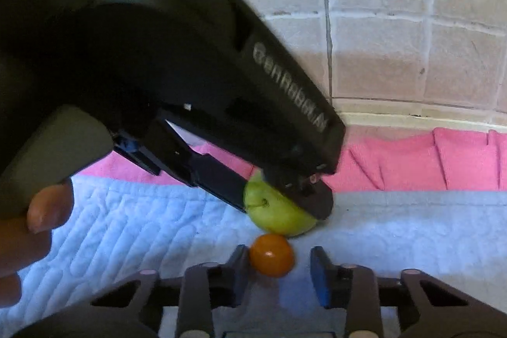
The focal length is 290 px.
**Check whether the small round orange fruit at (x=272, y=255) measures more than 1 cm from side to side.
A: Yes
B: No**
A

